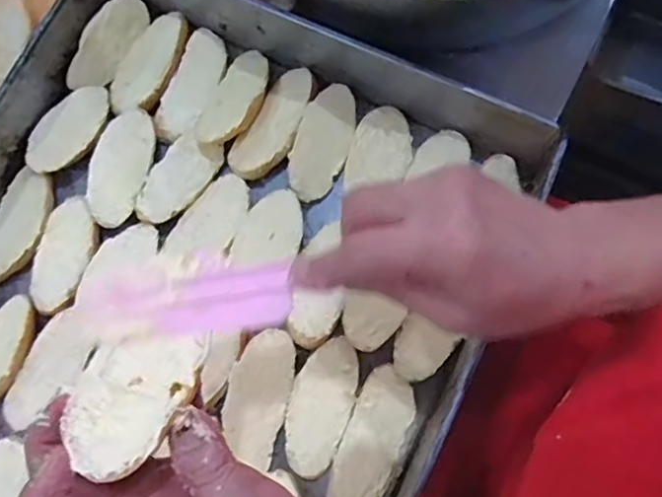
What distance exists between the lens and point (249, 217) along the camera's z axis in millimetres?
423

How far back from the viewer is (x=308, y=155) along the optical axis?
43.1 centimetres

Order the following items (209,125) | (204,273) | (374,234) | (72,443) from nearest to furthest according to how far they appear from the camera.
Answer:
(72,443), (374,234), (204,273), (209,125)

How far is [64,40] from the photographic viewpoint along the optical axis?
43.7 centimetres

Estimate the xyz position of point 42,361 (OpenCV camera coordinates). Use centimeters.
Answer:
(-20.0, 7.9, 40.8)

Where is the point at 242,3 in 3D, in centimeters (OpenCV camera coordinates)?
(-6.2, -17.1, 41.5)

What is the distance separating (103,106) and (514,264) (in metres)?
0.342

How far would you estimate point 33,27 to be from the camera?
432 mm

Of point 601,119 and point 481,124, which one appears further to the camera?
point 601,119

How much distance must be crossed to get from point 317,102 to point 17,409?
302 millimetres

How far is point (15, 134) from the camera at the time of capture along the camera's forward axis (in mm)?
430

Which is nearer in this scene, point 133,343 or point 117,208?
point 133,343

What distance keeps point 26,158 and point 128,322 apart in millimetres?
243

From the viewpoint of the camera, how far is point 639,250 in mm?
260

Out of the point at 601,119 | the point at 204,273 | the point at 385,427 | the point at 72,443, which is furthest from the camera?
the point at 601,119

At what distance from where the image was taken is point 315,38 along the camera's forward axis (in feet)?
1.335

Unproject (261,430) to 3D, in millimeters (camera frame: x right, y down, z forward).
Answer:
(-46, 122, 390)

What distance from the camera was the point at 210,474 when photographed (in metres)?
0.224

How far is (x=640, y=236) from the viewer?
0.265 metres

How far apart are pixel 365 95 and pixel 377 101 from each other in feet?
0.033

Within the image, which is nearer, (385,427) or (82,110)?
(385,427)

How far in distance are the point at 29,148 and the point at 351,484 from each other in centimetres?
33.4

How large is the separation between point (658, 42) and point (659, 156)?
0.097 metres
